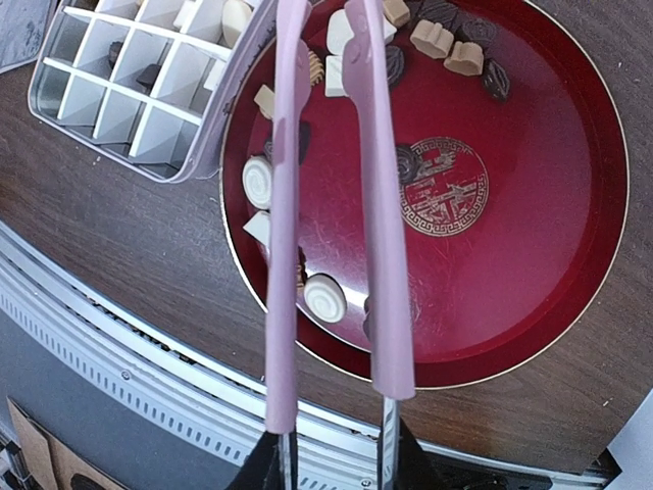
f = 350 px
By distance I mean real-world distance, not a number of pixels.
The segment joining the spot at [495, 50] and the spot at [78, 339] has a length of 48.0 centimetres.
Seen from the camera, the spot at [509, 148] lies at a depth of 22.1 centimetres.
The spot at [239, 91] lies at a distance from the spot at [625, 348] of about 41.2 centimetres.
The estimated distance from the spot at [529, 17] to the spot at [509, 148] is 10.0 centimetres.
